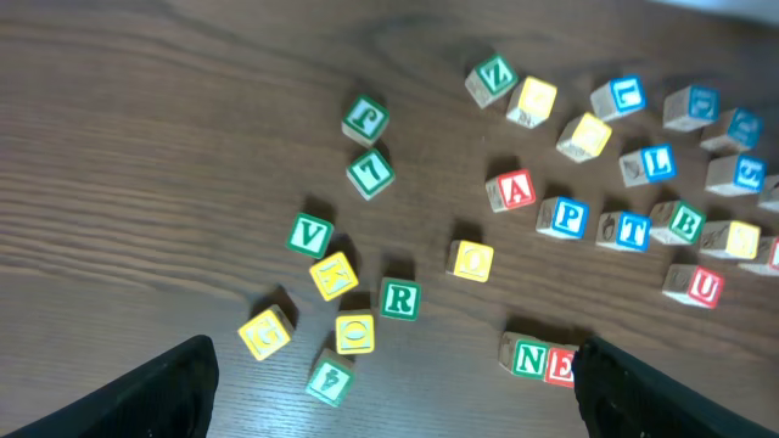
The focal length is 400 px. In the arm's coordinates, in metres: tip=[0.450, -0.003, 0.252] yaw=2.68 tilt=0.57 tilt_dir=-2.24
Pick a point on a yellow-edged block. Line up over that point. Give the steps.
Yellow-edged block: pixel (265, 332)
Going straight down, the gripper lands at: (353, 290)
Gap right in the image ≈ -0.068 m
Gap up in the image ≈ -0.034 m
Image right, in the arm's axes = (cos(yaw), sin(yaw)) = (cos(2.68), sin(2.68)) = (-0.895, 0.445)
Image up, in the arm's axes = (-sin(yaw), cos(yaw)) = (-0.445, -0.895)
Move = gap right × image right + gap up × image up = -0.068 × (-0.895, 0.445) + (-0.034) × (-0.445, -0.895) = (0.076, 0.000) m
Goal = tip + move = (0.450, -0.003) + (0.076, 0.000) = (0.526, -0.003) m
Length of the move = √(0.076² + 0.000²) = 0.076 m
Lined up already (within 0.02 m)? 0.076 ≥ 0.02, so no
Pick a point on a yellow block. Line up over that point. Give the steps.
Yellow block: pixel (334, 275)
Going straight down, the gripper lands at: (353, 290)
Gap right in the image ≈ -0.016 m
Gap up in the image ≈ 0.011 m
Image right, in the arm's axes = (cos(yaw), sin(yaw)) = (cos(2.68), sin(2.68)) = (-0.895, 0.445)
Image up, in the arm's axes = (-sin(yaw), cos(yaw)) = (-0.445, -0.895)
Move = gap right × image right + gap up × image up = -0.016 × (-0.895, 0.445) + 0.011 × (-0.445, -0.895) = (0.009, -0.017) m
Goal = tip + move = (0.450, -0.003) + (0.009, -0.017) = (0.459, -0.020) m
Length of the move = √(0.009² + (-0.017)²) = 0.019 m
Lined up already (within 0.02 m)? 0.019 < 0.02, so yes
